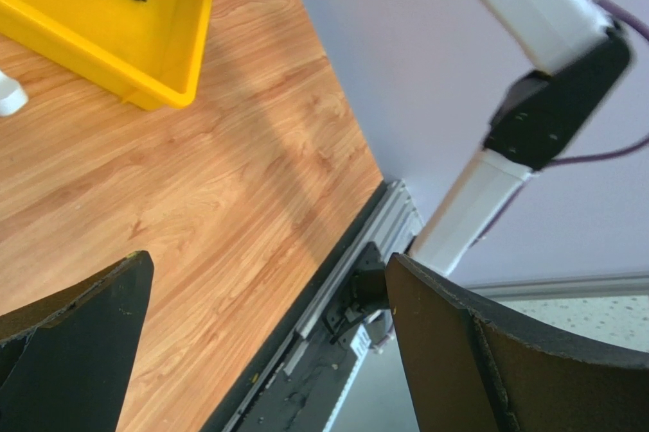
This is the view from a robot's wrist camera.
### How far is the yellow bin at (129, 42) displaced sideways from the gripper fingers?
Left by 15.4cm

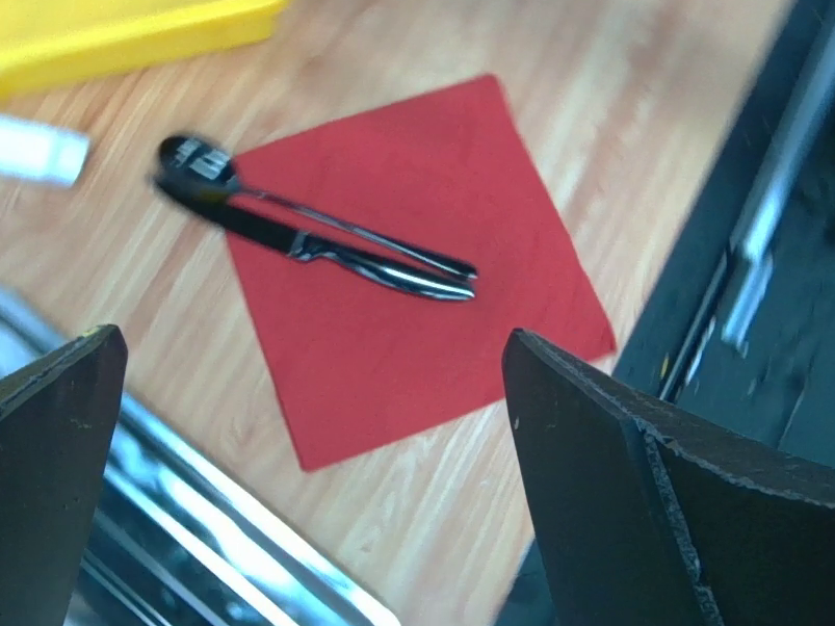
### How far is the knife at (301, 244) displaced sideways from the gripper fingers?
Left by 1.1cm

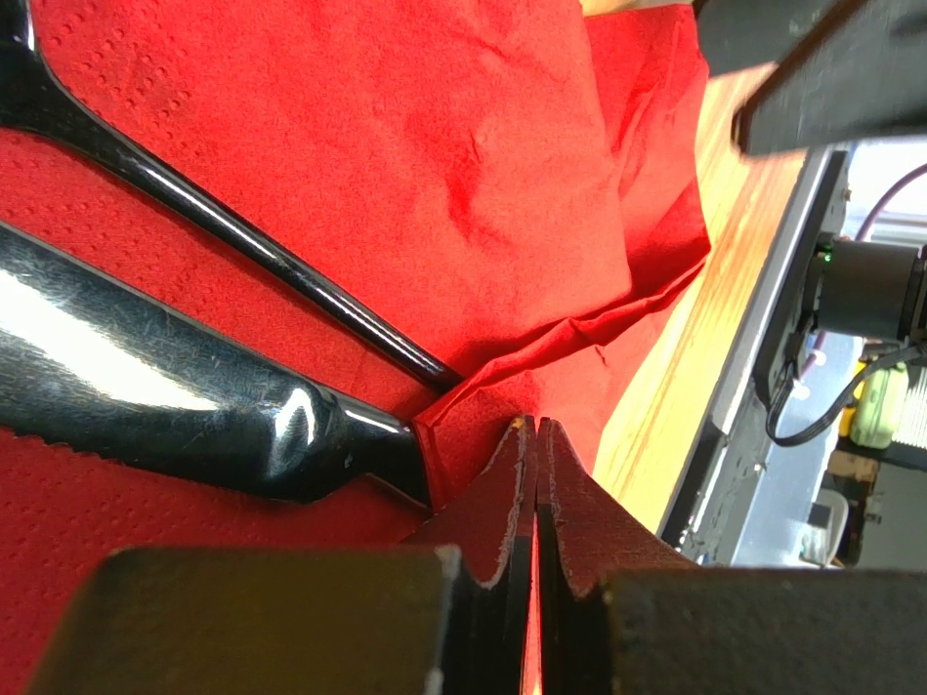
### How far is the red paper napkin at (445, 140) displaced sideways from the gripper fingers?
Left by 1.7cm

